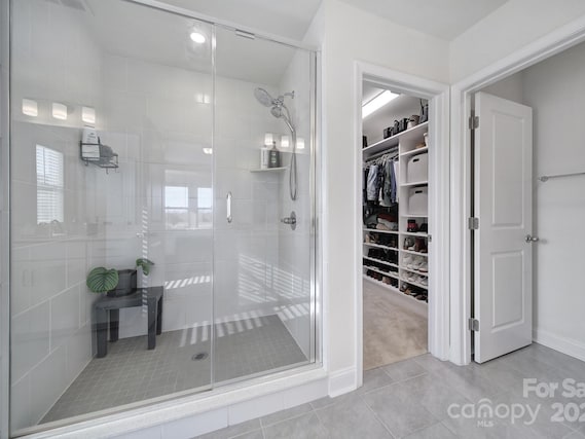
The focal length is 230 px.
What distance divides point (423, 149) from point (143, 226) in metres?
2.90

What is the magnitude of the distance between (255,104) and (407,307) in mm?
2838

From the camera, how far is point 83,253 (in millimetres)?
1625

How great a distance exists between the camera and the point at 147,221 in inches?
76.4

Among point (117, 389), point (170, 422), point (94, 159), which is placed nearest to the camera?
point (170, 422)

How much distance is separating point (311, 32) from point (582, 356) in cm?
313

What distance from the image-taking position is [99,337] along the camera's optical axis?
5.52ft

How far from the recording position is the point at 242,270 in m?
2.18

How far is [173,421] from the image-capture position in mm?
1151

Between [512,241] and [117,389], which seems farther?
[512,241]

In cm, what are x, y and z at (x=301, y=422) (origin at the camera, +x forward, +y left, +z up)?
(123, -5, -108)

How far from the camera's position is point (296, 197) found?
5.96 ft

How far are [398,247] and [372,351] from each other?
5.68 ft

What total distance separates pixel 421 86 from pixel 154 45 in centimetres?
199

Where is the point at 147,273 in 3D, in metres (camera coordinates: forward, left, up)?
(1.95, 1.19, -0.45)

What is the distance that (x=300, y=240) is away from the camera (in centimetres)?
177

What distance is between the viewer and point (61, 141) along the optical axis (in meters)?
1.43

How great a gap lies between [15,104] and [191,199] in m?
1.07

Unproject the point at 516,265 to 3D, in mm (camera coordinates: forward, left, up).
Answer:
(1779, -1799, -369)

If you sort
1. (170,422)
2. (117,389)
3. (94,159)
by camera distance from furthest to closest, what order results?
(94,159) > (117,389) > (170,422)

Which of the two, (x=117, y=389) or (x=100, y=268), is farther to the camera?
(x=100, y=268)

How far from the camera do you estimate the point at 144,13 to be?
1.45m
